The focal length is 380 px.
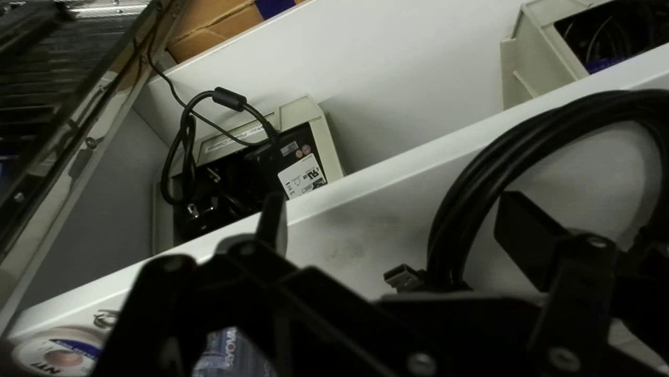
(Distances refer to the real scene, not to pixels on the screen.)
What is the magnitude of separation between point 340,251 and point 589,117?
0.133 m

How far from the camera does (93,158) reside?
0.322m

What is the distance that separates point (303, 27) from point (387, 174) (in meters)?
0.331

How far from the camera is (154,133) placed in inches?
19.16

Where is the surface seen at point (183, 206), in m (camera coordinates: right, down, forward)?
(-0.163, 0.017, 0.409)

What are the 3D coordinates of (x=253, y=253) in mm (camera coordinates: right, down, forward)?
(-23, 18, 107)

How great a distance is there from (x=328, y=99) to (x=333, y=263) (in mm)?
348

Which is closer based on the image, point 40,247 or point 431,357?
point 431,357

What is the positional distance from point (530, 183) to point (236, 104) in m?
0.314

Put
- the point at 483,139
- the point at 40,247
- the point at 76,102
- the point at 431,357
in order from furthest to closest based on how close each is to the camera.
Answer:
the point at 76,102
the point at 40,247
the point at 483,139
the point at 431,357

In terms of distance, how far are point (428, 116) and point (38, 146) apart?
17.86 inches

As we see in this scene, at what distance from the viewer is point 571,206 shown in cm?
20.7

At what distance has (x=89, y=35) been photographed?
48.9cm

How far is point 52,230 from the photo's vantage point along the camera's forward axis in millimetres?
258

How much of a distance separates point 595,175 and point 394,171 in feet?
0.337

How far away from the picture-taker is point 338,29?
0.466m

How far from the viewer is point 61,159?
0.288 m

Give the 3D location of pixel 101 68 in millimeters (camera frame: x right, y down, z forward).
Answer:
(-231, -119, 378)

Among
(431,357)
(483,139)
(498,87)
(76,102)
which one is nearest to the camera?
(431,357)

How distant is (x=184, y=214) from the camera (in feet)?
1.327

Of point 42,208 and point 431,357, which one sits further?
point 42,208

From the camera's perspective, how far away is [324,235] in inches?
7.97

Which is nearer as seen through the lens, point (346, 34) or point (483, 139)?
point (483, 139)
